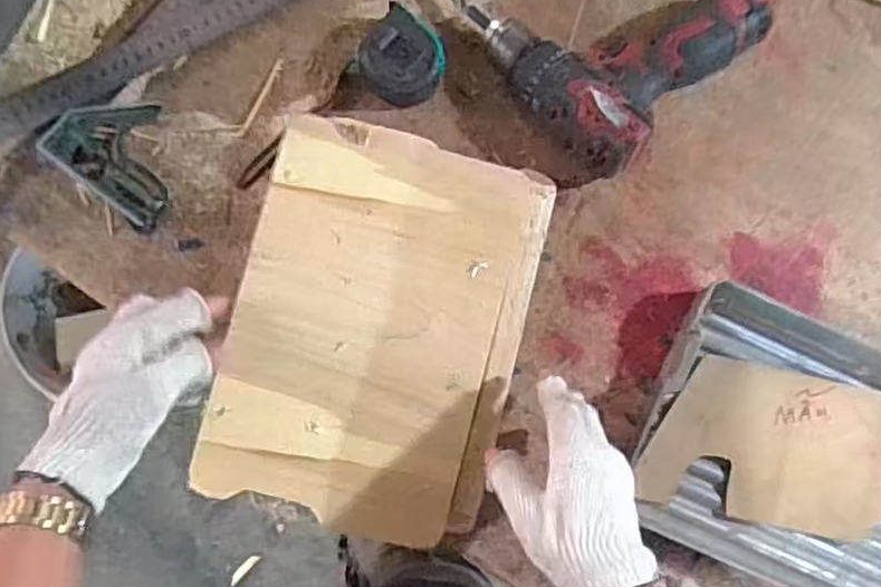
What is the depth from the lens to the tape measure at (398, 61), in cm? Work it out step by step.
Opposite edges: (364, 34), (437, 90)
Physical size across the view ≈ 7.1 cm
Size in the image = sqrt((437 - 364)^2 + (90 - 34)^2) = 92 px
Focal length ≈ 750 px
Depth = focal length * physical size / size in the image = 750 * 7.1 / 92 = 57.9 cm
